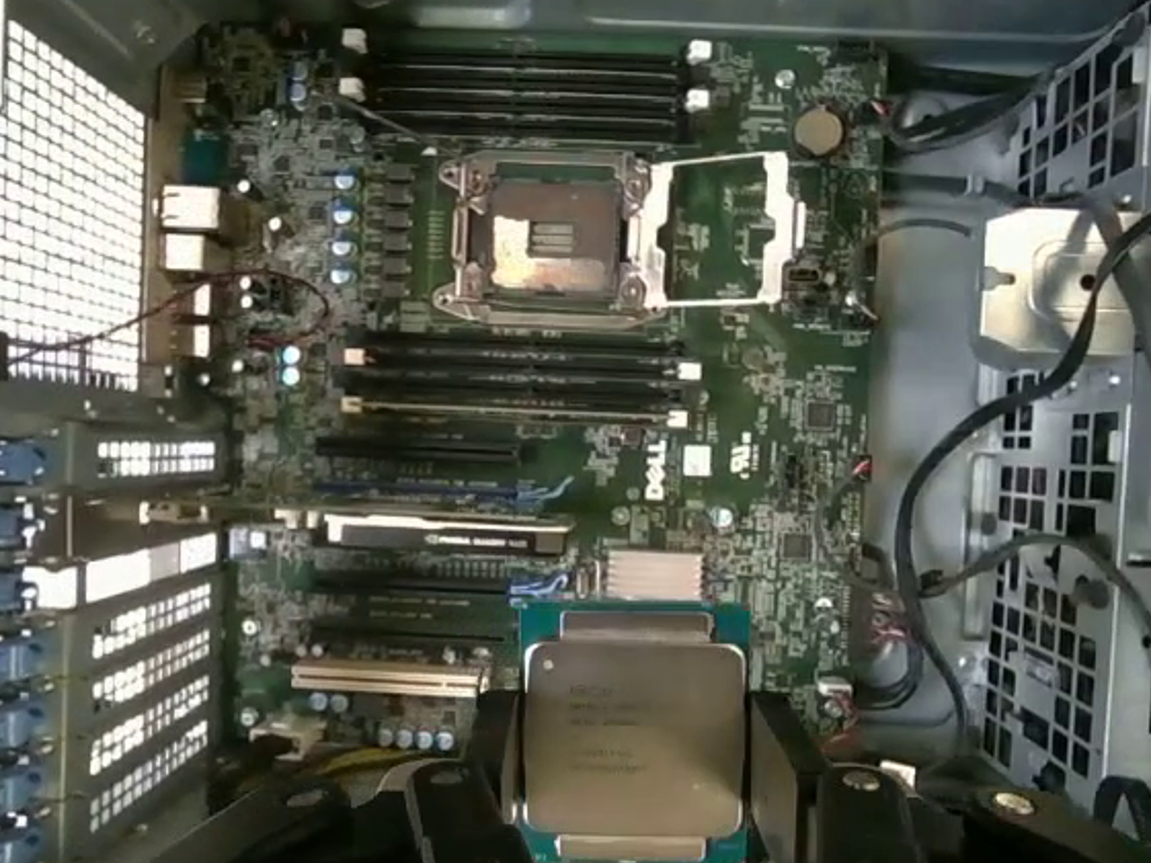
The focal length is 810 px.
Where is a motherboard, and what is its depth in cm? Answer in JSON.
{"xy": [540, 351], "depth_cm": 35.8}
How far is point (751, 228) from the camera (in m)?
0.359
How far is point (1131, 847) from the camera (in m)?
0.095
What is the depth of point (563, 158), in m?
0.357
